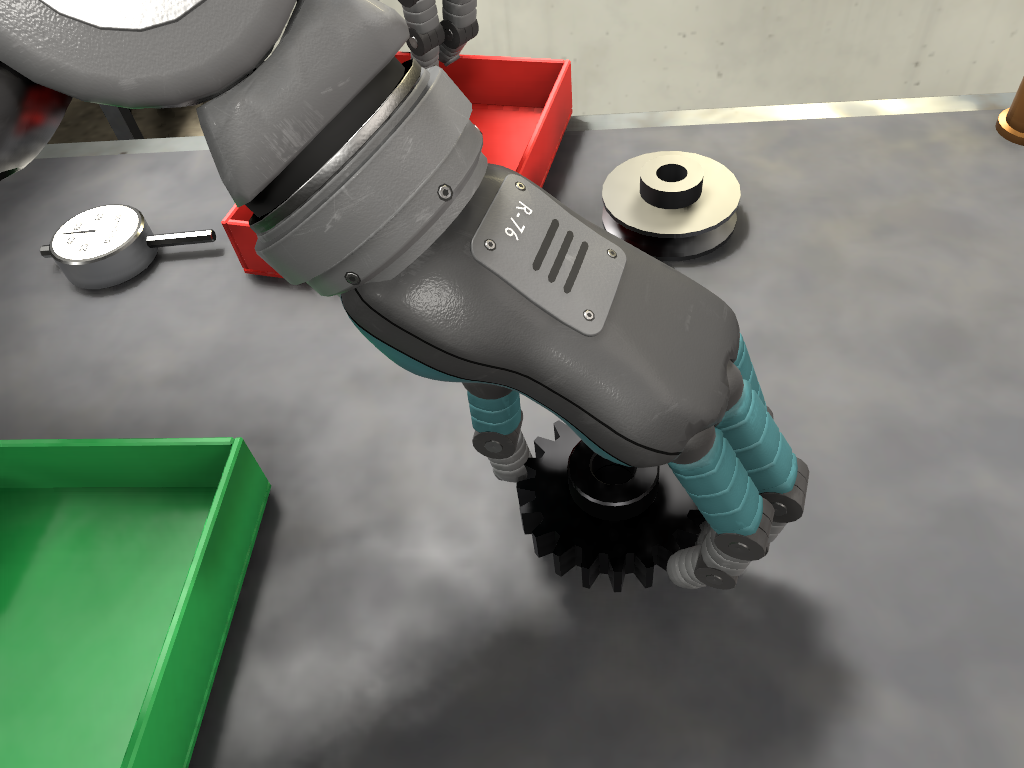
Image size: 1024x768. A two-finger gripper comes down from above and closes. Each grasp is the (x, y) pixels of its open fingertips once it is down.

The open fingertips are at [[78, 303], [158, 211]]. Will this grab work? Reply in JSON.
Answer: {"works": true}

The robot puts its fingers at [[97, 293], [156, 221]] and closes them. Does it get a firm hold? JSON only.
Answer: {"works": true}

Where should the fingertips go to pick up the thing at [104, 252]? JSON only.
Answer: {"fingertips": [[74, 303], [154, 211]]}

